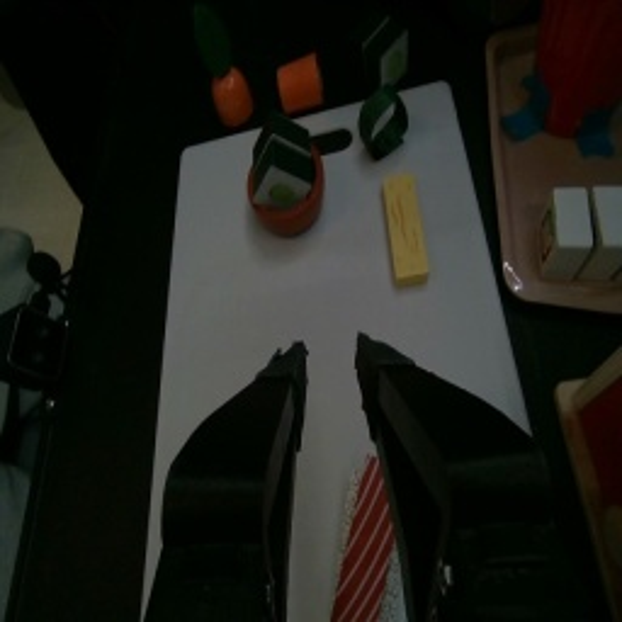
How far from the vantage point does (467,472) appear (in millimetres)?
71

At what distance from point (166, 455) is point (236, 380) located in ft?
0.24

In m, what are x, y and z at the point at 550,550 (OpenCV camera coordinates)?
(0.043, 0.032, 0.068)

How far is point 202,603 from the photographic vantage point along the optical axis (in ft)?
0.21

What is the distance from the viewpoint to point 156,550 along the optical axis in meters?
0.29

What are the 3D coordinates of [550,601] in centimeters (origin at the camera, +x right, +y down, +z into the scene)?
(4.0, 3.6, 6.2)

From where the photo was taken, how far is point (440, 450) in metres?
0.07

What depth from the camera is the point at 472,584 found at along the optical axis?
0.214 ft

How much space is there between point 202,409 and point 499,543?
288 mm

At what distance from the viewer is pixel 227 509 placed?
70 millimetres

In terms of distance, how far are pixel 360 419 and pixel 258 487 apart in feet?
0.76

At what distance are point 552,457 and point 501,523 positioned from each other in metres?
0.23

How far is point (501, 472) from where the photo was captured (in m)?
0.07

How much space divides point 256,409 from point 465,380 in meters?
0.23

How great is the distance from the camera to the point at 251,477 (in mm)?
72

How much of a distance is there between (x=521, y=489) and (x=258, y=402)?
0.194ft

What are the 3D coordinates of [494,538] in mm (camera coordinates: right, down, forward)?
(34, 31, 70)

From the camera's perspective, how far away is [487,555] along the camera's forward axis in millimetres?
68
